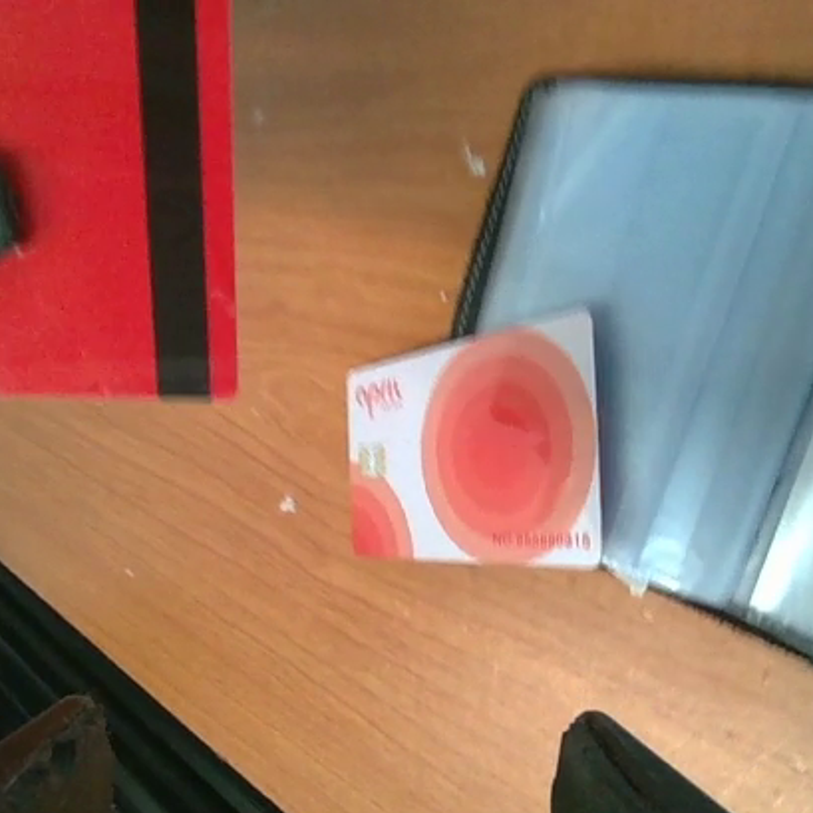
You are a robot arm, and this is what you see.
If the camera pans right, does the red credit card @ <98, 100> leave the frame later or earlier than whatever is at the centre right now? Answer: Earlier.
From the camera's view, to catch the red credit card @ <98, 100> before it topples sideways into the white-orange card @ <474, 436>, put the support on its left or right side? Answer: Right.
